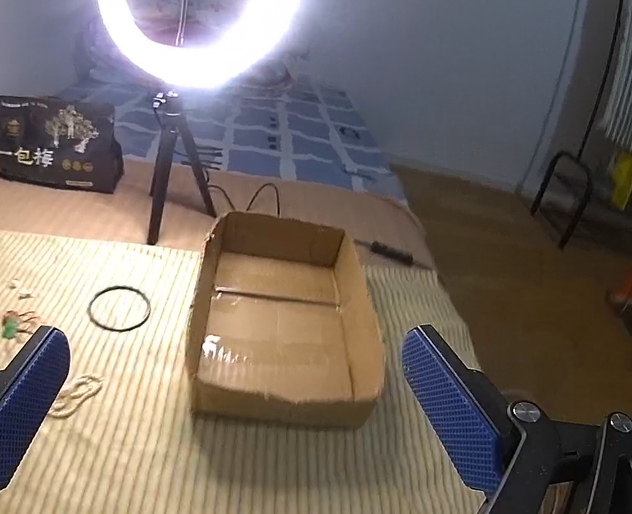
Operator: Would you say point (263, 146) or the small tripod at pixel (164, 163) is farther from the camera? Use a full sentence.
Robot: Of the two, point (263, 146) and the small tripod at pixel (164, 163), the farther is point (263, 146).
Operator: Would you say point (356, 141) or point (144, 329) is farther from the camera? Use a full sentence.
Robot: Of the two, point (356, 141) and point (144, 329), the farther is point (356, 141).
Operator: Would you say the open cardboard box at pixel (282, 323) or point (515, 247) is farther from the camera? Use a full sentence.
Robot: Of the two, the open cardboard box at pixel (282, 323) and point (515, 247), the farther is point (515, 247).
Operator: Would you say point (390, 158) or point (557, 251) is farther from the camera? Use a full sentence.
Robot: Of the two, point (390, 158) and point (557, 251), the farther is point (390, 158).
